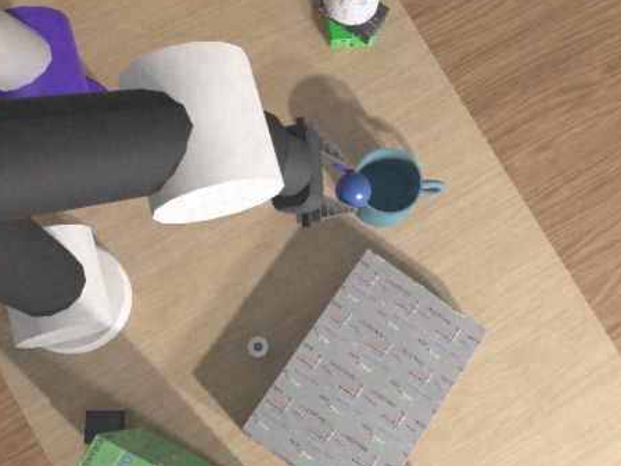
The estimated depth of the mug at column 392, row 186 from the camera is 1157 mm.
The z-distance from the camera to pixel column 352, row 379 is 1051 mm.
For pixel column 600, row 47 versus pixel column 570, row 369, the deeper object is pixel column 600, row 47.
The distance between the camera and pixel column 122, row 208 comes out to 1135 mm.
Looking through the camera, pixel column 437, row 366 is about 1059 mm away.
The distance between the lens and pixel column 431, row 264 is 1142 mm.
